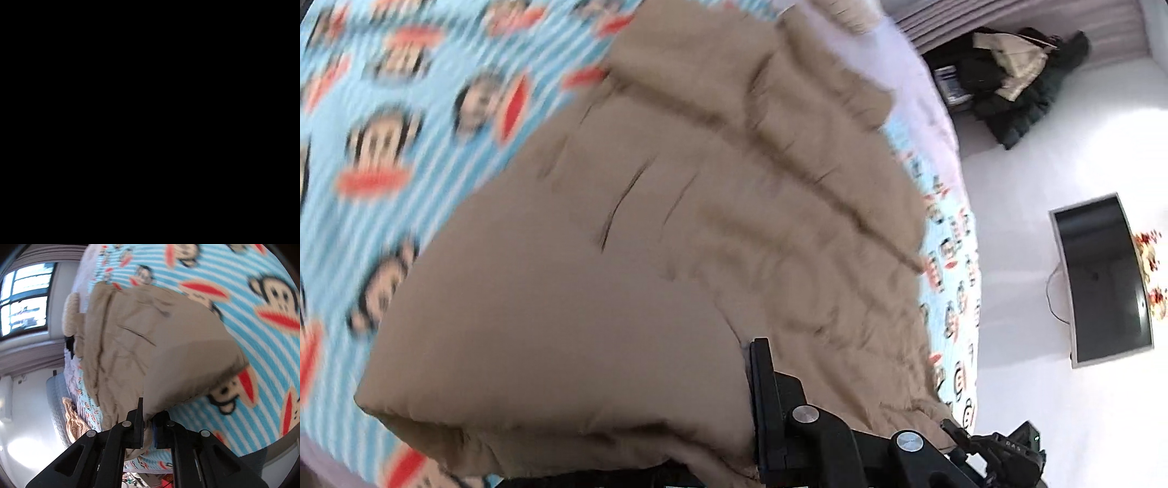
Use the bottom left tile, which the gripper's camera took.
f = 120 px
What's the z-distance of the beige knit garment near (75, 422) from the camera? 38.3 in.
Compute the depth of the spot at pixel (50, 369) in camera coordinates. 71.3 in.
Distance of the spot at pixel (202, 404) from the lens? 5.3 in.
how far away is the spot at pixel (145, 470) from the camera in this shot 12.8 in.
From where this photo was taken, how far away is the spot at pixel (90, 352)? 14.6 in.
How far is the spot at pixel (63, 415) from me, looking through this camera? 47.2 in.
